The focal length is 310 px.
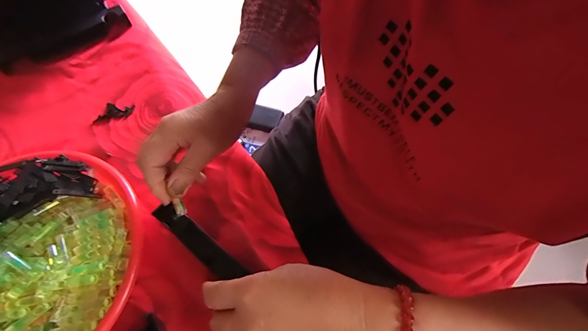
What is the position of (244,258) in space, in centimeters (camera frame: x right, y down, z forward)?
(-5.7, 10.6, 34.9)

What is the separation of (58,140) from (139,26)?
23.4cm

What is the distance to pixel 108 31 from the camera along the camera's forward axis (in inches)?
19.67

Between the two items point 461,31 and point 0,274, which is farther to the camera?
point 0,274

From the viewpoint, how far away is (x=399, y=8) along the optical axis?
7.86 inches

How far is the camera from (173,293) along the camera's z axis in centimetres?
32.3

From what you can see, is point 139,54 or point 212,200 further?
point 139,54

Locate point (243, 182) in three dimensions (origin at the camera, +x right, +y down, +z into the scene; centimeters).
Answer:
(-6.4, 2.2, 39.1)

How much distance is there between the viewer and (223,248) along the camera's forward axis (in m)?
0.349

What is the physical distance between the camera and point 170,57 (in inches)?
19.81

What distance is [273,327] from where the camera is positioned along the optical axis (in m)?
0.223

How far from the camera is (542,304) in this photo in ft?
0.710

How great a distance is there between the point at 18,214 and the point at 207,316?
0.231 meters

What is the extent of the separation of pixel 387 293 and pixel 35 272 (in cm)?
34.1

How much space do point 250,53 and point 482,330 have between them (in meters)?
0.324

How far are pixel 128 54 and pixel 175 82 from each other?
0.295ft

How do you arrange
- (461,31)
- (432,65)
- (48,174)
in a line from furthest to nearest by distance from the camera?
1. (48,174)
2. (432,65)
3. (461,31)

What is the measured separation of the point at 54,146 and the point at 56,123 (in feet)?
0.140

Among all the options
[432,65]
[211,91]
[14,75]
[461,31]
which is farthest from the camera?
[211,91]

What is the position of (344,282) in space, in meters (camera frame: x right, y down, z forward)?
(0.039, 0.090, 0.235)

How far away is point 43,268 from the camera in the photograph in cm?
31.3

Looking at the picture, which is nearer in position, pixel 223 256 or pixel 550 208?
pixel 550 208

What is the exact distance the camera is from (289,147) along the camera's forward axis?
44.2 centimetres
